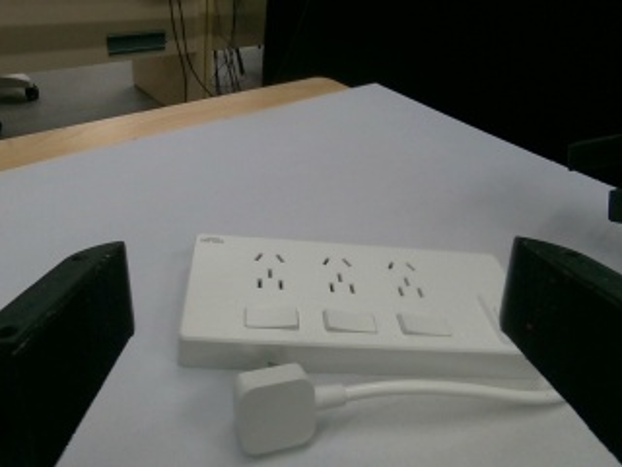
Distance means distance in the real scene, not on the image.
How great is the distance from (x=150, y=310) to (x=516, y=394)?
0.211 metres

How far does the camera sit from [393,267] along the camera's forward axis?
0.934 feet

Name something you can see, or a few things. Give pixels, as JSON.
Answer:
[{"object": "white cable", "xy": [444, 390]}]

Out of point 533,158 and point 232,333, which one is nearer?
point 232,333

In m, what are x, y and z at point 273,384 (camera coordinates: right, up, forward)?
(-0.017, -0.067, 0.186)

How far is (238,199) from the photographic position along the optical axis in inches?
14.03

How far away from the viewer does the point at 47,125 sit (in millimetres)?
1556

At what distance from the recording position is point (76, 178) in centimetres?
33.7

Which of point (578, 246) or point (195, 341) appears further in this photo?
point (578, 246)

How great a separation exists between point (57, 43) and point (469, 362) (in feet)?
4.701

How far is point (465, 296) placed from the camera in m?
0.275

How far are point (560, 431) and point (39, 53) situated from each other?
1478 mm

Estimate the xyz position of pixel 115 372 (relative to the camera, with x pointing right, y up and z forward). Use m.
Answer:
(-0.102, -0.073, 0.212)

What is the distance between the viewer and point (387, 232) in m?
0.357

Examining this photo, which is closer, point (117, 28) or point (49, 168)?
point (49, 168)

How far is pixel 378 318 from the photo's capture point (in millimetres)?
247

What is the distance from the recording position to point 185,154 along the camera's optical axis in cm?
39.8

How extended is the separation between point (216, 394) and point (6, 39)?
1351 mm
